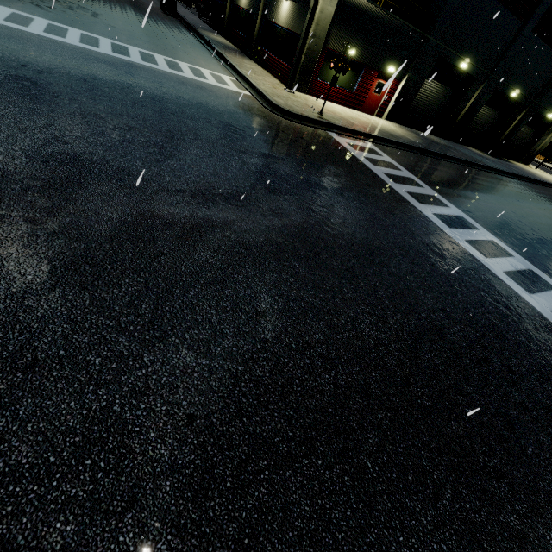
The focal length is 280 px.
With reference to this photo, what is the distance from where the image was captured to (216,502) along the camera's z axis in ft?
7.43

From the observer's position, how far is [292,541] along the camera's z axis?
2.25 m

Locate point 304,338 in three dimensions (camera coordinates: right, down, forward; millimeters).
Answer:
(383, 854, 3770)

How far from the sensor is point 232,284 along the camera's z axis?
4.06 metres

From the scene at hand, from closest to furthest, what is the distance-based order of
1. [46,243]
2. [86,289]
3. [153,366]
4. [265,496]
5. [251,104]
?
[265,496] < [153,366] < [86,289] < [46,243] < [251,104]

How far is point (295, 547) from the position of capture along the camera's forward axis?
7.30 feet

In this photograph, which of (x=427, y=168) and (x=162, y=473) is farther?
(x=427, y=168)

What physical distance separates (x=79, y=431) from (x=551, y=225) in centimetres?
2024

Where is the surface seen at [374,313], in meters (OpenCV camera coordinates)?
(1.66, 0.63, 4.63)

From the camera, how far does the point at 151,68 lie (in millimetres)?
10914

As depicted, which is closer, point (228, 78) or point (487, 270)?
point (487, 270)

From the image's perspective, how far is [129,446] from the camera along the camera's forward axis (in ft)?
7.68

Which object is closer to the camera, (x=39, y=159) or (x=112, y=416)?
(x=112, y=416)

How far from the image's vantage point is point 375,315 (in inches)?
181

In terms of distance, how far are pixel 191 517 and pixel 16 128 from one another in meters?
6.87

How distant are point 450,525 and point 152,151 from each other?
7.68 m

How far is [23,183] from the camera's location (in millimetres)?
4148

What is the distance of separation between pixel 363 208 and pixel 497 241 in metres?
5.52

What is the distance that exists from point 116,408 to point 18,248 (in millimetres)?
2409

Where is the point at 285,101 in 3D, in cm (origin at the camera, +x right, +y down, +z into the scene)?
(44, -853, 1348)

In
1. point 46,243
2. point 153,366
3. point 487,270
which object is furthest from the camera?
point 487,270

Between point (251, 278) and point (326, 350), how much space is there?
60.7 inches

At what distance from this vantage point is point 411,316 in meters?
4.89
